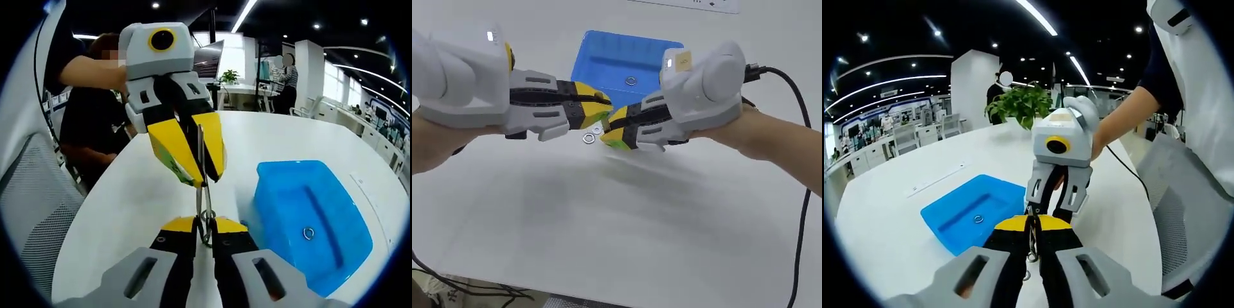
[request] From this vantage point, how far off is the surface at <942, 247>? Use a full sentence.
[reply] From the viewpoint of this photo, the surface at <942, 247> is 146 mm away.
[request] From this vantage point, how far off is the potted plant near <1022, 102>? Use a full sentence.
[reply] From the viewpoint of this photo, the potted plant near <1022, 102> is 685 mm away.
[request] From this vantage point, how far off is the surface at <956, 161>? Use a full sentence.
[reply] From the viewpoint of this photo, the surface at <956, 161> is 489 mm away.
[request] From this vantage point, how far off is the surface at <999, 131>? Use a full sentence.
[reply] From the viewpoint of this photo, the surface at <999, 131> is 1043 mm away.
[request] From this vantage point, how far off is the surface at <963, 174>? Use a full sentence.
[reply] From the viewpoint of this photo, the surface at <963, 174> is 394 mm away.
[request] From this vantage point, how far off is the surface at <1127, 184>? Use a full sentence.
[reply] From the viewpoint of this photo, the surface at <1127, 184> is 308 mm away.
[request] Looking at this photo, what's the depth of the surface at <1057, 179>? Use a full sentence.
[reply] Looking through the camera, the surface at <1057, 179> is about 191 mm away.
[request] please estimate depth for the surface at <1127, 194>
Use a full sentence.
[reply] In this image, the depth of the surface at <1127, 194> is roughly 267 mm.
